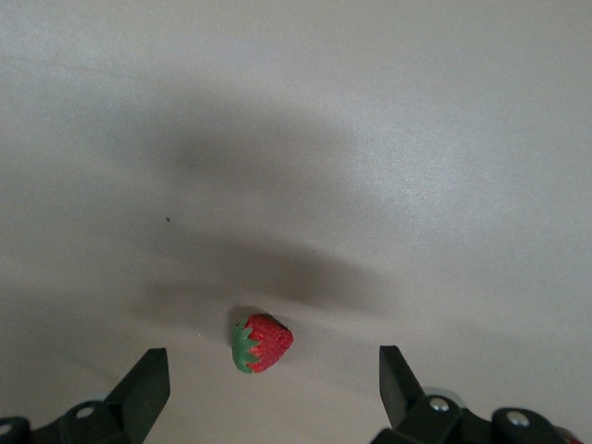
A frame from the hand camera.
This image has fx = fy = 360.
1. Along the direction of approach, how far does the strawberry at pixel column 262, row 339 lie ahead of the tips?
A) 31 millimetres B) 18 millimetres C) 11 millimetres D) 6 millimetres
A)
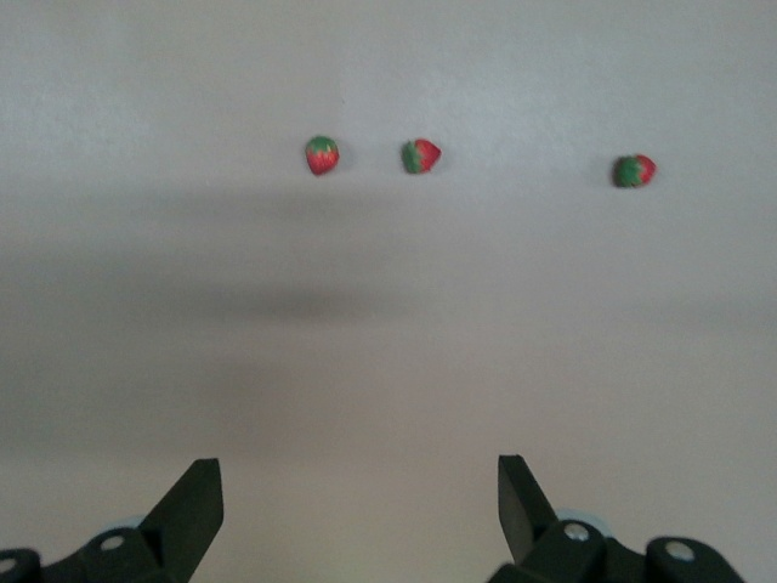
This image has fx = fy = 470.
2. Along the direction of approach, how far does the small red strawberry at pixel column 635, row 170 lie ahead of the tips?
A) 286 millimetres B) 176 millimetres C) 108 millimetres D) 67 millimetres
A)
